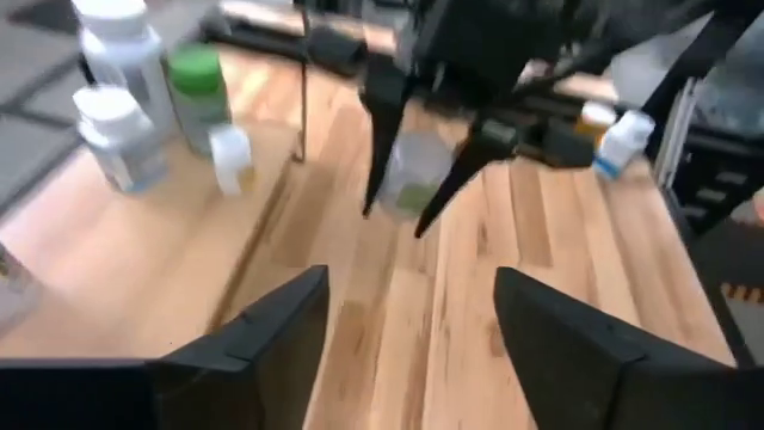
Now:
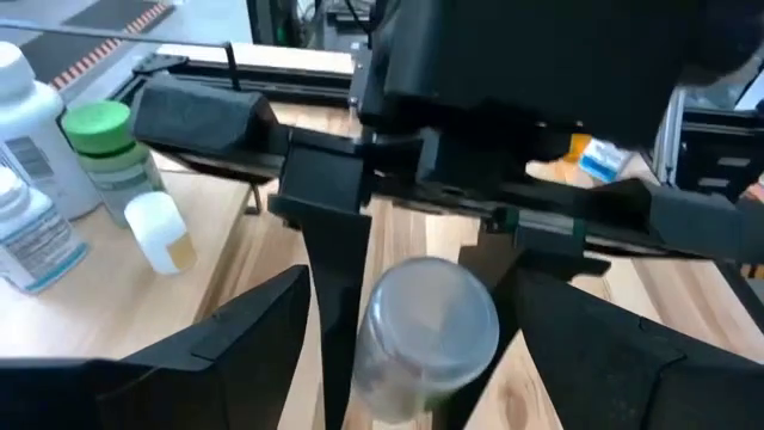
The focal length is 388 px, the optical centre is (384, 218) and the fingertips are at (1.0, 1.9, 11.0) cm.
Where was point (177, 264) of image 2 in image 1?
[242, 188]
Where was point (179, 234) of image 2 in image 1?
[247, 164]
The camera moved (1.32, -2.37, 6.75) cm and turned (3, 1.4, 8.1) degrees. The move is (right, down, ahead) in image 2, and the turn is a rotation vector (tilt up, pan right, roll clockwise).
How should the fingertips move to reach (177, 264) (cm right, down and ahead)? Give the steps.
Match in image 1: (242, 188)
Lens distortion: small
Corrected for the turn = (242, 188) rotated by (-3, -1.4, -8.1) degrees = (230, 229)
Disparity in x = 230 - 177 = 53 px
Pixels from centre = 230 - 384 = -154 px
Depth = (focal length * move right - pixels from centre * move ahead) / disparity = (388 * 1.32 - (-154) * 6.75) / 53 = (512.16 - (-1039.5)) / 53 = 1551.66 / 53 = 29.3 cm
Right of the camera = (x - centre x) * depth / focal length = (177 - 384) * 29.3 / 388 = -15.6 cm
Down from the camera = (y - centre y) * depth / focal length = (264 - 218) * 29.3 / 388 = 3.5 cm
From the fingertips = (right, down, depth) - fingertips = (-15.6, 3.5, 29.3) - (1.0, 1.9, 11.0) = (-16.6, 1.6, 18.3) cm
Would the fingertips close on that exact spot? no
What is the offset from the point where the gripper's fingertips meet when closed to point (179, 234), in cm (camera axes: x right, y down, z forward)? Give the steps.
Match in image 1: (247, 164)
Lens distortion: small
Corrected for the turn = (247, 164) rotated by (-3, -1.4, -8.1) degrees = (232, 205)
Disparity in x = 232 - 179 = 53 px
Pixels from centre = 232 - 384 = -152 px
Depth = (focal length * move right - pixels from centre * move ahead) / disparity = (388 * 1.32 - (-152) * 6.75) / 53 = (512.16 - (-1026)) / 53 = 1538.16 / 53 = 29.0 cm
Right of the camera ≈ -15.4 cm
Down from the camera ≈ 1.3 cm
From the fingertips = (right, down, depth) - fingertips = (-15.4, 1.3, 29.0) - (1.0, 1.9, 11.0) = (-16.4, -0.6, 18.0) cm
Would the fingertips close on that exact spot? no
